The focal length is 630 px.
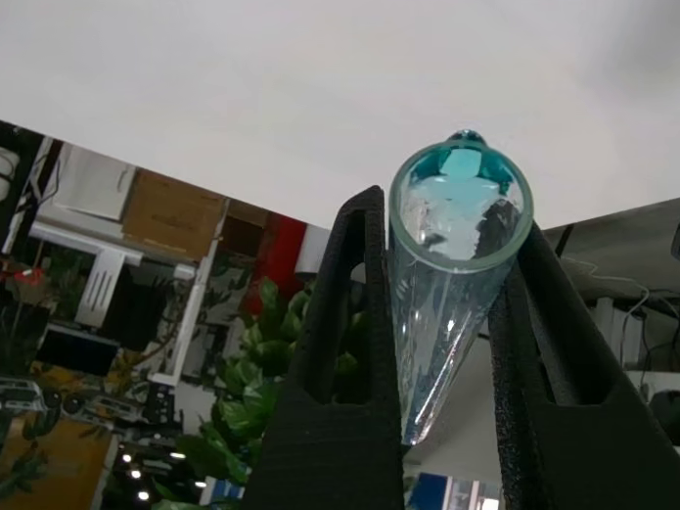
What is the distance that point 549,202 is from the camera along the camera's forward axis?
0.366 metres

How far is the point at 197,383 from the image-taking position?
3.656m

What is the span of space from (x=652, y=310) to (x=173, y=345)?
7.538ft

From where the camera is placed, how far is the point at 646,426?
0.247ft

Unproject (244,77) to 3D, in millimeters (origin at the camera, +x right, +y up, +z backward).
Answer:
(-46, 87, -311)

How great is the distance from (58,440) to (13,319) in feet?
4.527

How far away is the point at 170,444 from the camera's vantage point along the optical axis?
102.38 inches

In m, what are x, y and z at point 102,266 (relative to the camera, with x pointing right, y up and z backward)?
(-0.988, -0.047, -2.712)

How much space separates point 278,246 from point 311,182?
87.29 inches

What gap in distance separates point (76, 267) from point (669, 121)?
2781mm

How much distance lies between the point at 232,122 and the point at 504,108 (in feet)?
0.545

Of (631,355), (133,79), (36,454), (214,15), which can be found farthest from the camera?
(36,454)

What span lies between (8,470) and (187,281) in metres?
1.659

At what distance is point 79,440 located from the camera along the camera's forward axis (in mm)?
3808

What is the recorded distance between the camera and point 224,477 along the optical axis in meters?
2.407

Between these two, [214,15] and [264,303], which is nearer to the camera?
[214,15]

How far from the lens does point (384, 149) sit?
35.3 centimetres

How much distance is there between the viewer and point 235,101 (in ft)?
1.121

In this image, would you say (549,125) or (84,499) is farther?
(84,499)

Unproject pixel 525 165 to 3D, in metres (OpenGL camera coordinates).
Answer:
(0.098, 0.047, -0.326)

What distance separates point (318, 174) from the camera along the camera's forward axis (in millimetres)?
420

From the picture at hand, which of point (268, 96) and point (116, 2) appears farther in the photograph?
point (268, 96)

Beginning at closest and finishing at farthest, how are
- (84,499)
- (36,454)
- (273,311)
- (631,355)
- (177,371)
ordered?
(273,311) < (177,371) < (631,355) < (36,454) < (84,499)
